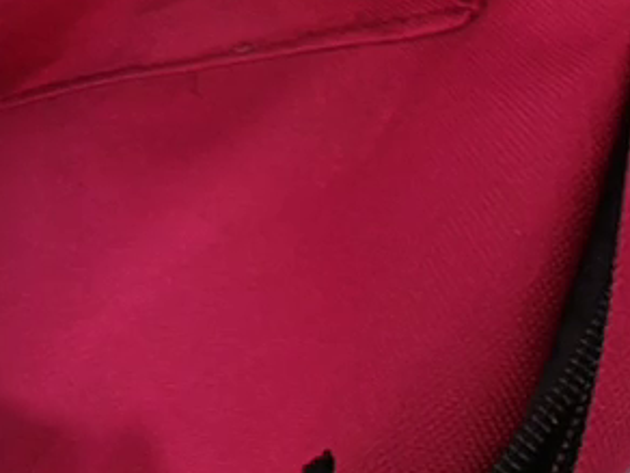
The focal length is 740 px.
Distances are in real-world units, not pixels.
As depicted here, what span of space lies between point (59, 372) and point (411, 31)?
0.121m

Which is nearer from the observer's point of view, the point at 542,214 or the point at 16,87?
the point at 542,214

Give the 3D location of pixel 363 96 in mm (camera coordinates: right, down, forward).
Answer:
(11, -32, 165)

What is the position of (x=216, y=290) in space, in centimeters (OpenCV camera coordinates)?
(-2.2, 1.2, 16.7)

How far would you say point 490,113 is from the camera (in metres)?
0.143

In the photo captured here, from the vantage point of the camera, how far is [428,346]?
12.9 centimetres

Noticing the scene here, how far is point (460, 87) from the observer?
0.151 m

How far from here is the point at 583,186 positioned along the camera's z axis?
13.0 cm

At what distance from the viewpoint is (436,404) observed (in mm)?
122

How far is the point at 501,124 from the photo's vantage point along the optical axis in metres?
0.141

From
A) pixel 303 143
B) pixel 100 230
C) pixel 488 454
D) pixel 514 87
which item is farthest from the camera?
pixel 100 230

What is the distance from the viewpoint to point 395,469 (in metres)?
0.117

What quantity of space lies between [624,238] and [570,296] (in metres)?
0.015

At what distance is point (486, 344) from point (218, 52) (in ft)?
0.349

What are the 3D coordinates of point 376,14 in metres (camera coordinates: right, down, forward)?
(0.014, -0.051, 0.163)

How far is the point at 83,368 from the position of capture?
6.98 inches

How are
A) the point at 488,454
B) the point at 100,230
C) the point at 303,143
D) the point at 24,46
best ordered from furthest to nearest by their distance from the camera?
1. the point at 24,46
2. the point at 100,230
3. the point at 303,143
4. the point at 488,454

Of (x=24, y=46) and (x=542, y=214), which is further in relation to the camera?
(x=24, y=46)

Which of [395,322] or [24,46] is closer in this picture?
[395,322]

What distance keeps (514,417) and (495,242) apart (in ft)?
0.106

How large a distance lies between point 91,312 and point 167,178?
4.0 centimetres

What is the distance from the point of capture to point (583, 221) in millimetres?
130

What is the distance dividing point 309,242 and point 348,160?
0.020 m
